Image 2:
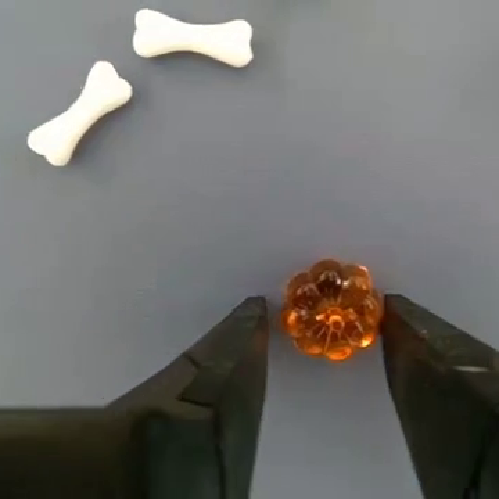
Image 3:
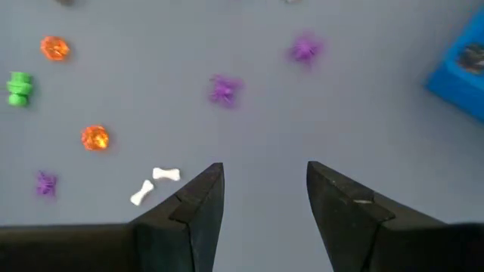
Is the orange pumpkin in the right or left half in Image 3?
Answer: left
